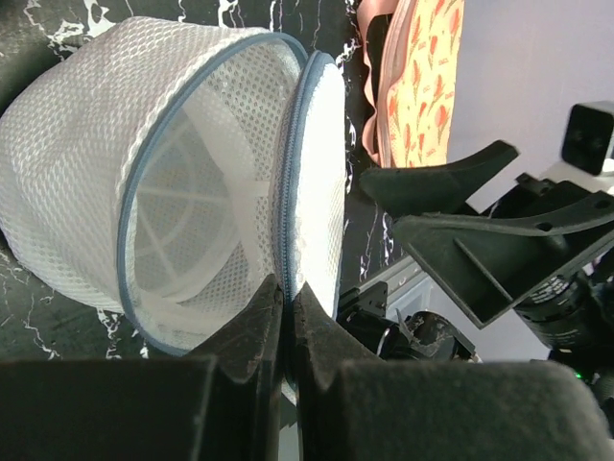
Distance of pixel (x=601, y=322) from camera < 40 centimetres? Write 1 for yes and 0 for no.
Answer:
1
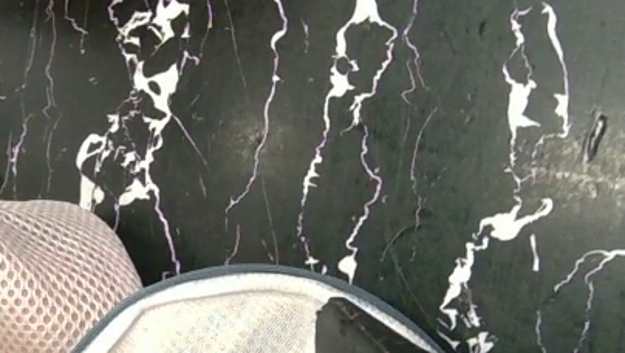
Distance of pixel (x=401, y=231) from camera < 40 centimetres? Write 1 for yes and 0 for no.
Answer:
1
